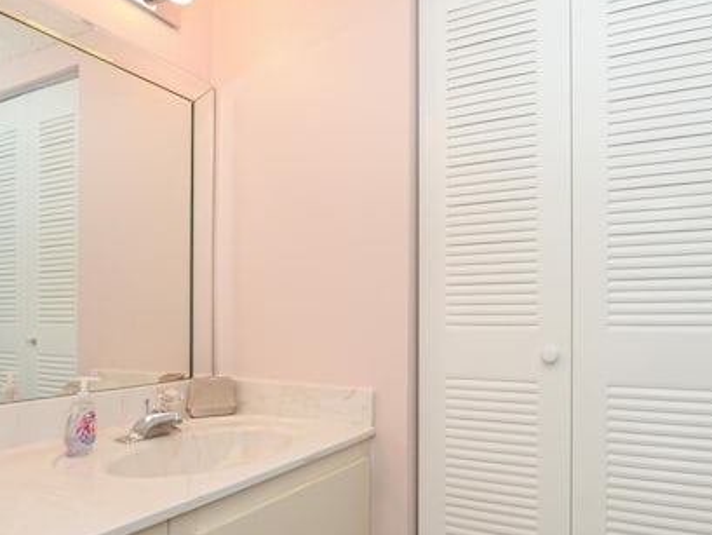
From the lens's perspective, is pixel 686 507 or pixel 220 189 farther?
pixel 220 189

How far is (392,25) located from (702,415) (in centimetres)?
119

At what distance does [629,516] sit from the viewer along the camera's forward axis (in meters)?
1.06

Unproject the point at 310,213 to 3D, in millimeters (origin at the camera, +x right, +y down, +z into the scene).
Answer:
(-121, -149, 1508)

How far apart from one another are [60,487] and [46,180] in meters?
0.72

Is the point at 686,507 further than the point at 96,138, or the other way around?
the point at 96,138

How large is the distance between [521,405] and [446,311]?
293 millimetres

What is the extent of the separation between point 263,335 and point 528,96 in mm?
968

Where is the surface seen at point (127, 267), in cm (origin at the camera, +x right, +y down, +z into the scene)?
(-62, 0, 151)

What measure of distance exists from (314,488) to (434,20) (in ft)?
3.90

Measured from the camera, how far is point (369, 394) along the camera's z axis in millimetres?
1355

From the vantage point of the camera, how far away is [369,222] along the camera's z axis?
1.40 metres

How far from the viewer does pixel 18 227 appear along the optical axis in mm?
1249

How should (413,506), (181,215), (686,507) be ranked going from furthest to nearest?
(181,215), (413,506), (686,507)

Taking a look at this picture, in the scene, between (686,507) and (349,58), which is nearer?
(686,507)

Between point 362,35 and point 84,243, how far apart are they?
2.94ft

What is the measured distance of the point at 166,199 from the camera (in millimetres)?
1635

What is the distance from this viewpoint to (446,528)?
1.27 meters

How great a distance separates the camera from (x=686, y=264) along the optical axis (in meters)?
1.04

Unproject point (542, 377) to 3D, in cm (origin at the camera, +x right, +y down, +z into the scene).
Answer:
(44, 26, 118)

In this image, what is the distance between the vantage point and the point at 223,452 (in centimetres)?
139

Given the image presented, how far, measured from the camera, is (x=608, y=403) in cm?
110

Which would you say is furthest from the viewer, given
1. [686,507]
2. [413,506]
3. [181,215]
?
[181,215]
